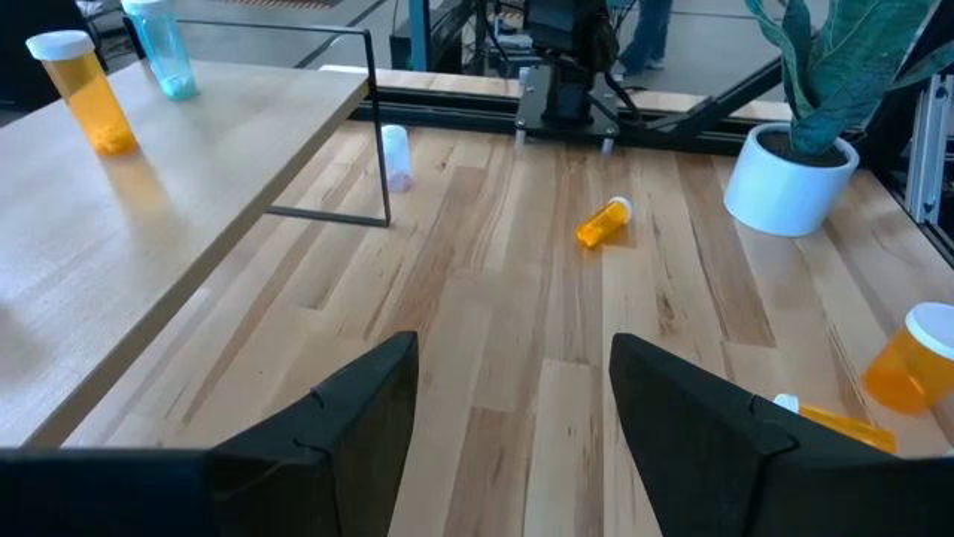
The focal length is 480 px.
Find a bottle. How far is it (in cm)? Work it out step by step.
Pixel: (61, 49)
Edges: (66, 104), (104, 79)
Apparent size = sqrt((104 - 66)^2 + (104 - 79)^2) = 45 px
Real size: about 2.4 cm
Distance = focal length * real size / apparent size = 480 * 2.4 / 45 = 25.6 cm
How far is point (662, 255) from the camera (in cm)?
45.3
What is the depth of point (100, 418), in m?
0.320
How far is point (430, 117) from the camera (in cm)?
63.4
